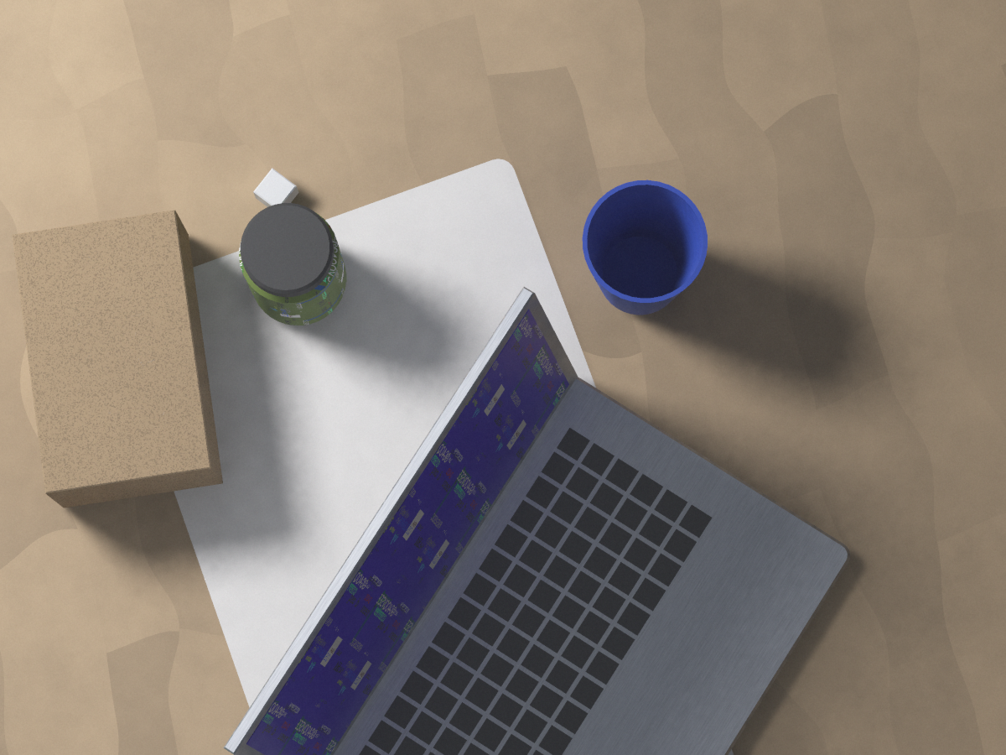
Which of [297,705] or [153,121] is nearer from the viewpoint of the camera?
[297,705]

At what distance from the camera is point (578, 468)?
2015 millimetres

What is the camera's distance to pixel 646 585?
2.002 metres

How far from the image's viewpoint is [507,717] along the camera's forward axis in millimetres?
1989

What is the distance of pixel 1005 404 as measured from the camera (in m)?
2.033

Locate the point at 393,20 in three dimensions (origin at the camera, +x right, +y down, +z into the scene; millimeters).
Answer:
(-74, -243, 2081)

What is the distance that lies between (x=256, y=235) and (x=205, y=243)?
0.117 m

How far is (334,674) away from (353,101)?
0.413 metres

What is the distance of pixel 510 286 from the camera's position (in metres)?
2.049

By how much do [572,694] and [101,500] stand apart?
33.5 centimetres

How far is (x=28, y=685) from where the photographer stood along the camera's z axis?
79.12 inches

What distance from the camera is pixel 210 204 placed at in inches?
81.15

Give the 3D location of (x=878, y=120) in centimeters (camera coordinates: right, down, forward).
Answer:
(25.4, -17.3, 206.5)

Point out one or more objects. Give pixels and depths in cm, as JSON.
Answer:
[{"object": "jar", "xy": [292, 264], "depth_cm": 194.5}, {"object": "laptop", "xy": [548, 585], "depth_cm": 200.3}]

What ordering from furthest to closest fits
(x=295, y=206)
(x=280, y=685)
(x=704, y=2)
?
1. (x=704, y=2)
2. (x=295, y=206)
3. (x=280, y=685)

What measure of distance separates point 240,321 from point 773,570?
392mm

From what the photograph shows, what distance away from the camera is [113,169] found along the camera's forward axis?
2.066 m
